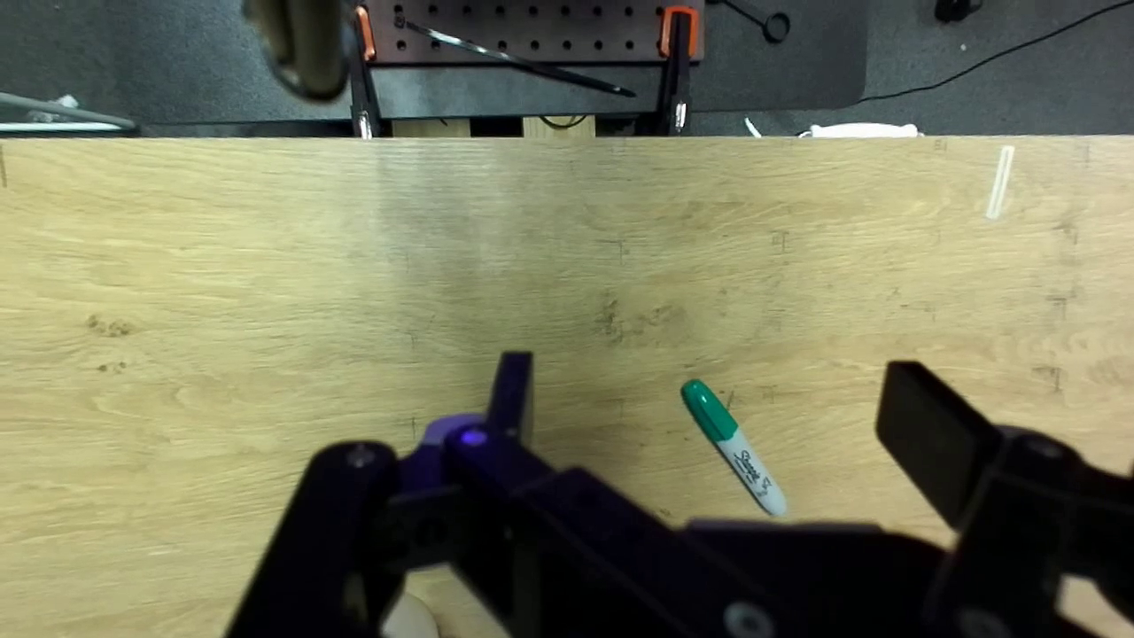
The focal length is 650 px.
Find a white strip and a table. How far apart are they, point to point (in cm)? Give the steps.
White strip: pixel (1000, 182), depth ≈ 51.8 cm
Table: pixel (265, 265), depth ≈ 43.3 cm
Gap in the image plane ≈ 55.0 cm
Depth gap = 51.8 - 43.3 = 8.5 cm
Distance = √(gap in the image plane² + depth gap²) = √(55.0² + 8.5²) = 55.7 cm
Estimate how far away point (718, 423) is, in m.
0.488
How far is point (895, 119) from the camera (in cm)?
146.3
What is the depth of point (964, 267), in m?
0.527
